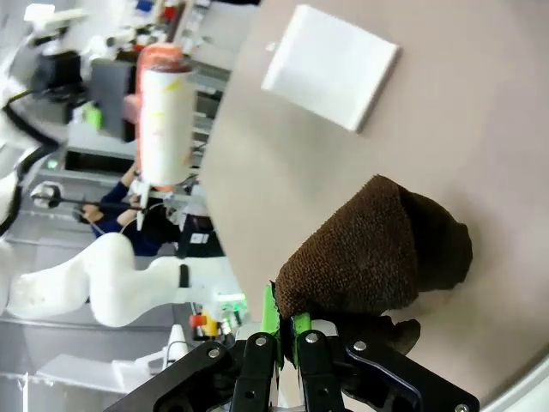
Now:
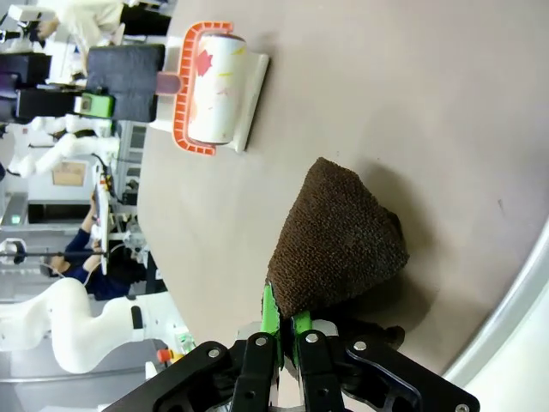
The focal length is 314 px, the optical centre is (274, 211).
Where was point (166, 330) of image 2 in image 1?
[210, 295]
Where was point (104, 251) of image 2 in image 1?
[142, 207]
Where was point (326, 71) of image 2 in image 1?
[459, 77]
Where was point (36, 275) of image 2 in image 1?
[65, 221]
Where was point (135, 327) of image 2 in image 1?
[180, 285]
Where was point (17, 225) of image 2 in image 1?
[53, 169]
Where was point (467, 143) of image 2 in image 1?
out of view
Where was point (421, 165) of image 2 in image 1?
[541, 182]
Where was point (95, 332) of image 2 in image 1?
[141, 288]
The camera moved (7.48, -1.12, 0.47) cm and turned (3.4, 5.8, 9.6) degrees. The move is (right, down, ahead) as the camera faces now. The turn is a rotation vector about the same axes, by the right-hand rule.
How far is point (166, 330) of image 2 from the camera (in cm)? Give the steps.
In image 1: (210, 295)
Lens distortion: too large to triangulate
Depth by eye ≈ 69.1 cm
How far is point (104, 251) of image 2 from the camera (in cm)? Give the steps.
In image 1: (142, 207)
Lens distortion: too large to triangulate
Depth by eye ≈ 193.6 cm
